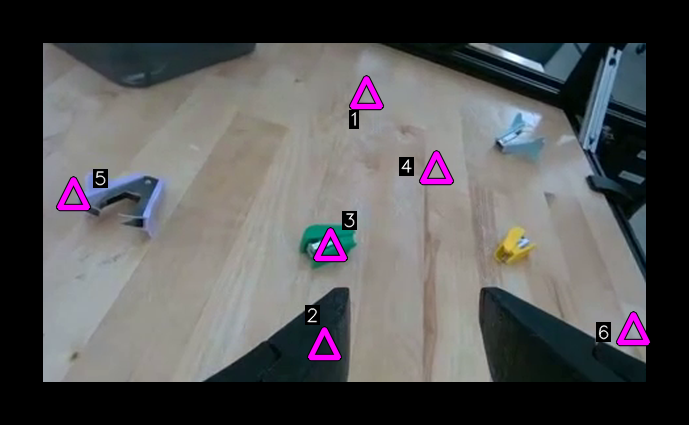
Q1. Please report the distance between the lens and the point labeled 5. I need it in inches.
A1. ~11.5 inches

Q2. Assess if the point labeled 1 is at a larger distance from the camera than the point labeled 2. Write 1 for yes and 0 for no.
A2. 1

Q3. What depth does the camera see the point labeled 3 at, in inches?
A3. ~11.9 inches

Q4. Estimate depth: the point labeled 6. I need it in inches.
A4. ~13.3 inches

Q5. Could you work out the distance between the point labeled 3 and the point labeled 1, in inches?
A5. ~10.4 inches

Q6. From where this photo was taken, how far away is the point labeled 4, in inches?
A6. ~17.0 inches

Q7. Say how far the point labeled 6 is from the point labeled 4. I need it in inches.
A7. ~9.0 inches

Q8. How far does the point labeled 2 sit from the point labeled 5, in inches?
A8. ~11.1 inches

